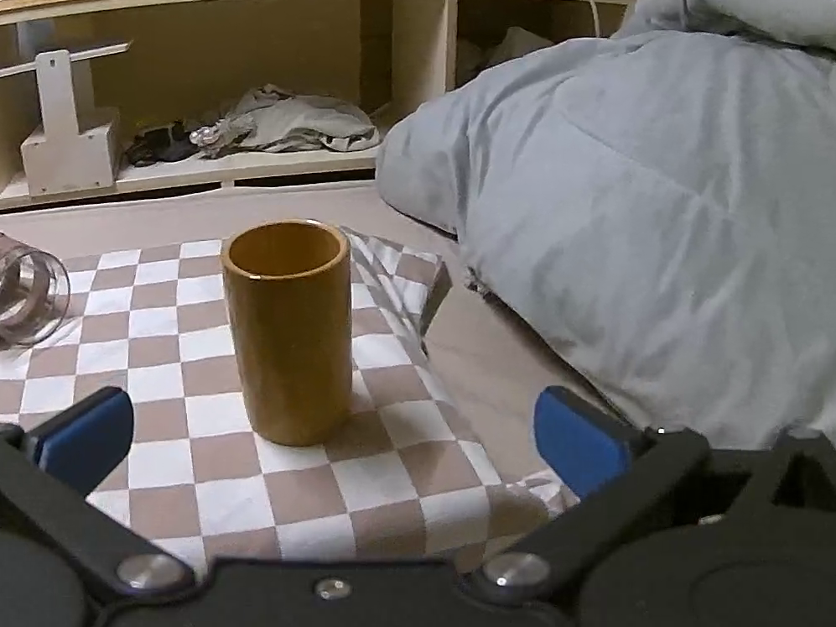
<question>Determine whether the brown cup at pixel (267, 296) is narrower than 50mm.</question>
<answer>No</answer>
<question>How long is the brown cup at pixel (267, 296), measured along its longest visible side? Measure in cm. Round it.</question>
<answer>13cm</answer>
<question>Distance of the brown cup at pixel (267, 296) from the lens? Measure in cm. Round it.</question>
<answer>32cm</answer>
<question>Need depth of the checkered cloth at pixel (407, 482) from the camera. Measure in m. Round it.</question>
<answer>0.33m</answer>
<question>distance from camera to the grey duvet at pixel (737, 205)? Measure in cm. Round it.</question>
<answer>40cm</answer>
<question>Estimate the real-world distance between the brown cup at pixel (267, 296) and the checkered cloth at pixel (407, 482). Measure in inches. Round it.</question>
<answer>5in</answer>
